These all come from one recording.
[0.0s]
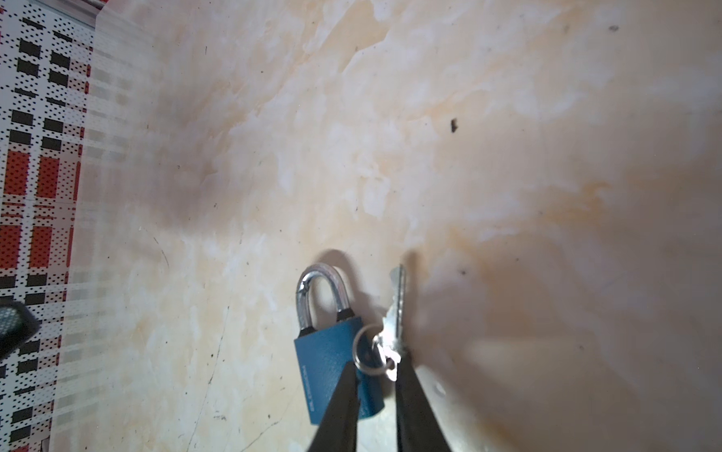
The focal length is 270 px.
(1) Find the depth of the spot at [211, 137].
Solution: 21.6 cm
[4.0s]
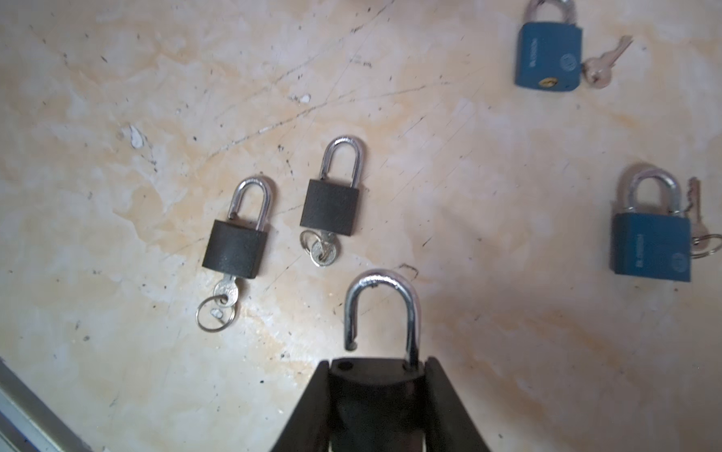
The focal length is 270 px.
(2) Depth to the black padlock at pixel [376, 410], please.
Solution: 7.8 cm
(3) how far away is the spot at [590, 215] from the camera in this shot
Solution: 16.3 cm
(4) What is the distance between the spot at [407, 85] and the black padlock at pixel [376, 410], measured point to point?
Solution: 17.4 cm
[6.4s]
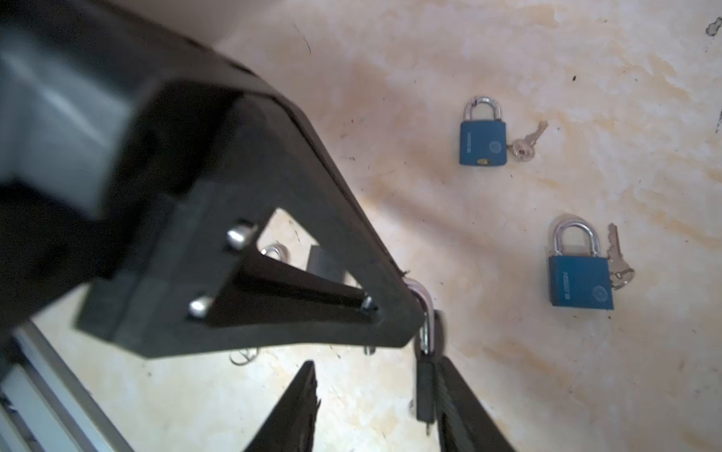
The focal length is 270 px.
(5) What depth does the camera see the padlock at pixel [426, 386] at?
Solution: 8.1 cm
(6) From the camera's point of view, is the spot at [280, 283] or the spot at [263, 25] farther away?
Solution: the spot at [263, 25]
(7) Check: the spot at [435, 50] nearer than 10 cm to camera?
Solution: no
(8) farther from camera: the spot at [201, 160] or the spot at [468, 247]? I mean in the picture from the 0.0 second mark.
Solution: the spot at [201, 160]
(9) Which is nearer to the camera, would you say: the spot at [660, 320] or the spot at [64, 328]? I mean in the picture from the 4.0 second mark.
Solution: the spot at [660, 320]
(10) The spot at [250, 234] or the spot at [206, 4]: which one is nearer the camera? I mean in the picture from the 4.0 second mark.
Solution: the spot at [250, 234]
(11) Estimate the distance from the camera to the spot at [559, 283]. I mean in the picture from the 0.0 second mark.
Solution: 8.0 cm
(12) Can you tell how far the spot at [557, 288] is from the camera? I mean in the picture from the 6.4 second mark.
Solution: 18.9 cm
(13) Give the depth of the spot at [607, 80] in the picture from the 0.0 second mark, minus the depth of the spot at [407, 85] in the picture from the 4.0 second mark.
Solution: -10.5 cm
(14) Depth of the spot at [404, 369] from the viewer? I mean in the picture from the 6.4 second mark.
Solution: 20.6 cm
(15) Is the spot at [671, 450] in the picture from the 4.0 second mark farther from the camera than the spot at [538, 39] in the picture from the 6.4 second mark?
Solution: no
